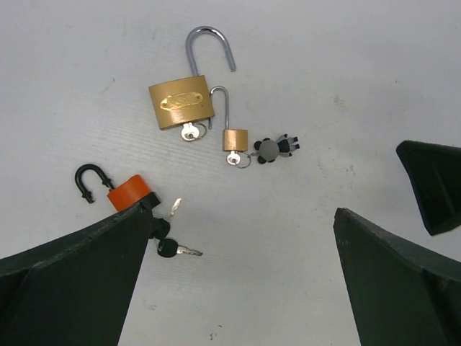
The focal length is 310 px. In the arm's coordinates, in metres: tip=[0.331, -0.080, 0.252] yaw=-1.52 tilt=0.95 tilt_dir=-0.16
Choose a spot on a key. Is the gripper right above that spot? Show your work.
Key: at (169, 249)
Going straight down, the gripper lands at: (195, 196)
Offset right in the picture ~ -0.029 m
Offset up in the picture ~ -0.062 m
Picture right, in the arm's axes = (cos(yaw), sin(yaw)) = (cos(-1.52), sin(-1.52)) = (0.051, -0.999)
Picture up, in the arm's axes = (-sin(yaw), cos(yaw)) = (0.999, 0.051)
Move = offset right * picture right + offset up * picture up = -0.029 * (0.051, -0.999) + (-0.062) * (0.999, 0.051) = (-0.063, 0.026) m
New position = tip + move = (0.331, -0.080) + (-0.063, 0.026) = (0.268, -0.054) m
Distance to move = sqrt((-0.063)**2 + 0.026**2) = 0.068 m
Lined up (within 0.02 m)? 0.068 >= 0.02, so no
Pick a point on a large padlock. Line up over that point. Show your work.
Large padlock: at (180, 96)
Going straight down, the gripper lands at: (195, 196)
Offset right in the picture ~ -0.020 m
Offset up in the picture ~ 0.116 m
Picture right, in the arm's axes = (cos(yaw), sin(yaw)) = (cos(-1.52), sin(-1.52)) = (0.051, -0.999)
Picture up, in the arm's axes = (-sin(yaw), cos(yaw)) = (0.999, 0.051)
Move = offset right * picture right + offset up * picture up = -0.020 * (0.051, -0.999) + 0.116 * (0.999, 0.051) = (0.115, 0.026) m
New position = tip + move = (0.331, -0.080) + (0.115, 0.026) = (0.446, -0.054) m
Distance to move = sqrt(0.115**2 + 0.026**2) = 0.118 m
Lined up before the move (within 0.02 m)? 0.118 >= 0.02, so no
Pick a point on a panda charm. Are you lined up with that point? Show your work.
Panda charm: at (271, 149)
Going straight down, the gripper lands at: (195, 196)
Offset right in the picture ~ 0.094 m
Offset up in the picture ~ 0.059 m
Picture right, in the arm's axes = (cos(yaw), sin(yaw)) = (cos(-1.52), sin(-1.52)) = (0.051, -0.999)
Picture up, in the arm's axes = (-sin(yaw), cos(yaw)) = (0.999, 0.051)
Move = offset right * picture right + offset up * picture up = 0.094 * (0.051, -0.999) + 0.059 * (0.999, 0.051) = (0.064, -0.091) m
New position = tip + move = (0.331, -0.080) + (0.064, -0.091) = (0.395, -0.171) m
Distance to move = sqrt(0.064**2 + (-0.091)**2) = 0.111 m
Lined up (within 0.02 m)? 0.111 >= 0.02, so no
